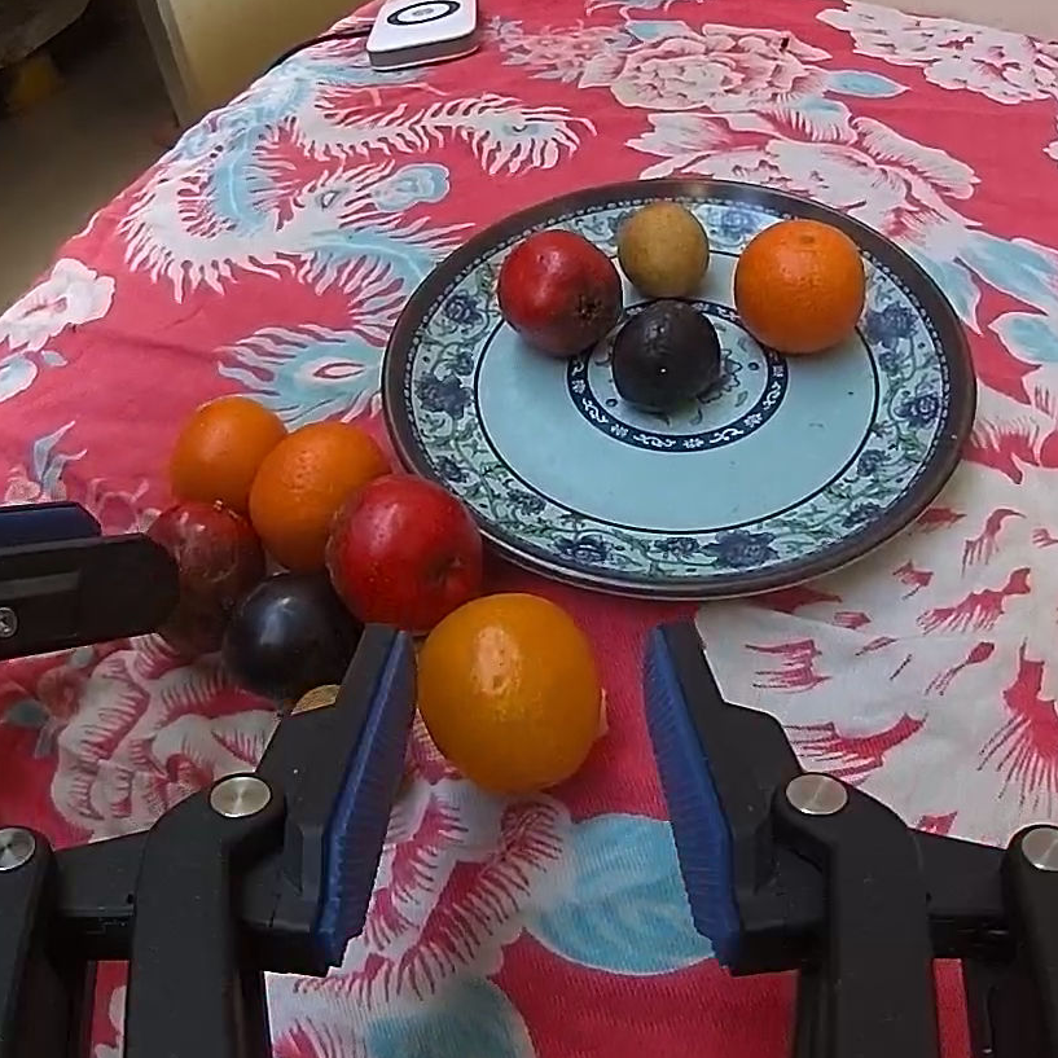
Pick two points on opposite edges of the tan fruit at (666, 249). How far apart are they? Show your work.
Real size ~ 2.6 cm
Edges: (617, 249), (710, 249)
Size in the image = 710 - 617 = 93 px
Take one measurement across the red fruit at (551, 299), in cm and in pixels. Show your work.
Real size ~ 3.0 cm
Edges: (518, 333), (601, 250)
Size in the image = sqrt((601 - 518)**2 + (333 - 250)**2) = 117 px
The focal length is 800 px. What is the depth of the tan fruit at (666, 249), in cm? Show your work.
Depth = focal length * real size / size in the image = 800 * 2.6 / 93 = 22.4 cm
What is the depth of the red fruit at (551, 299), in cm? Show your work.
Depth = focal length * real size / size in the image = 800 * 3.0 / 117 = 20.5 cm
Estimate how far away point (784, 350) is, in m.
0.196
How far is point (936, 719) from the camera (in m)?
0.134
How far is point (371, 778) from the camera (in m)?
0.087
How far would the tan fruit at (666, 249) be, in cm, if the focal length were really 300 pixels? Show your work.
Depth = focal length * real size / size in the image = 300 * 2.6 / 93 = 8.4 cm
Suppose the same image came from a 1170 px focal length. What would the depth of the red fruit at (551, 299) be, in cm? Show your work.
Depth = focal length * real size / size in the image = 1170 * 3.0 / 117 = 30.0 cm
